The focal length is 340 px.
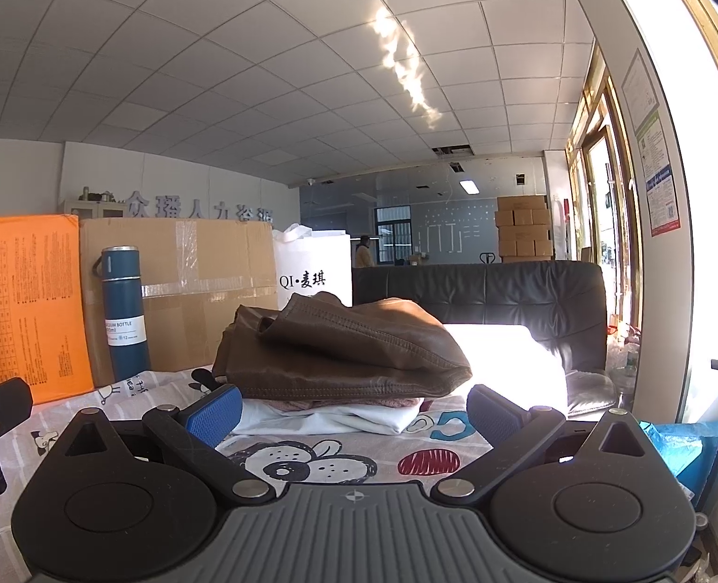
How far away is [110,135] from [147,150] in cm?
67.9

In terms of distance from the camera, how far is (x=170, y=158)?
12.880ft

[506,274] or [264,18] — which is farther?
[264,18]

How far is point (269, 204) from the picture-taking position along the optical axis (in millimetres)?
5549

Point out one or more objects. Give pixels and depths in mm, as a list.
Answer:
- bed sheet (326, 460): 260 mm
- white bag (315, 273): 854 mm
- black sofa (504, 296): 1587 mm
- brown leather jacket (350, 348): 312 mm
- white garment (345, 420): 315 mm

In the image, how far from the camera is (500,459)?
6.4 centimetres

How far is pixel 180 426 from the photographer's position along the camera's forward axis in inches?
3.03

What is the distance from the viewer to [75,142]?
2728 mm

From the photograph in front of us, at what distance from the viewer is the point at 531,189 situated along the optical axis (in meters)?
4.700

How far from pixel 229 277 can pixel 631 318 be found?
2544 millimetres

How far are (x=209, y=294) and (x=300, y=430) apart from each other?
0.398 m

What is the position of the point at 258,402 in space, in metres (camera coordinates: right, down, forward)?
(-0.099, 0.109, 0.322)

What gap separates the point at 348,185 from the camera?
219.05 inches

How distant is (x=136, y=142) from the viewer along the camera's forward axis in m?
3.268

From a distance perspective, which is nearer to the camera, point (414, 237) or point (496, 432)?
point (496, 432)

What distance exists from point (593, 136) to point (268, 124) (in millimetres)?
3586

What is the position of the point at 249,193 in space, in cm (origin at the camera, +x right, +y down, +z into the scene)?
(-172.2, -155.6, 518.8)

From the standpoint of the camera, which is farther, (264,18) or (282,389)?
(264,18)
